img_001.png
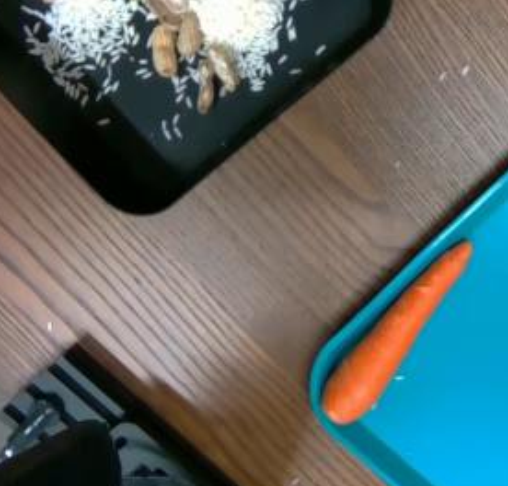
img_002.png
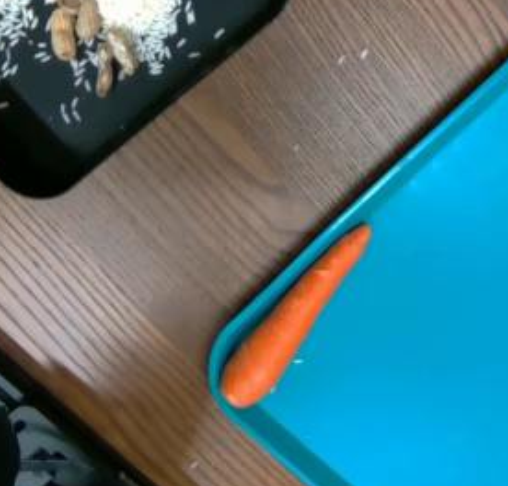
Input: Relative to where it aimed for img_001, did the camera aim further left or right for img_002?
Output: right
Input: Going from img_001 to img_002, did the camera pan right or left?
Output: right
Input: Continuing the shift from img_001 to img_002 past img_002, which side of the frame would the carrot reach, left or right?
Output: left
